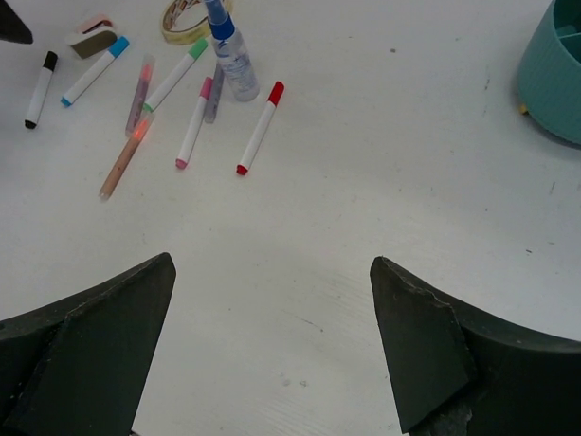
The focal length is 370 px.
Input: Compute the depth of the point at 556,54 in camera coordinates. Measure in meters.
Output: 0.299
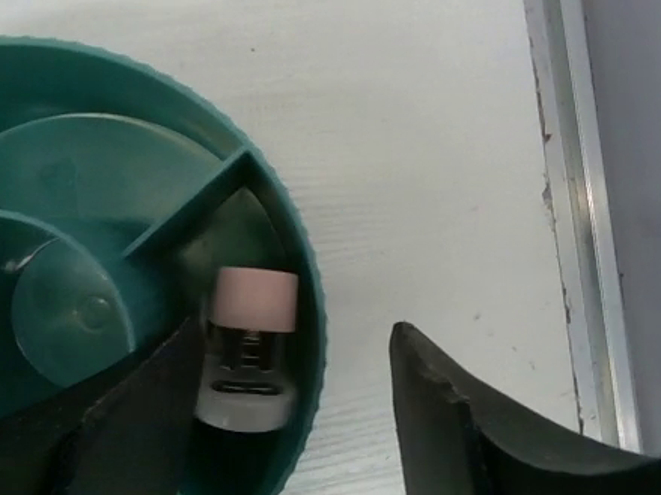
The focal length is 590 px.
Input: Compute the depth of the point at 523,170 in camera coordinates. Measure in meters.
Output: 0.265
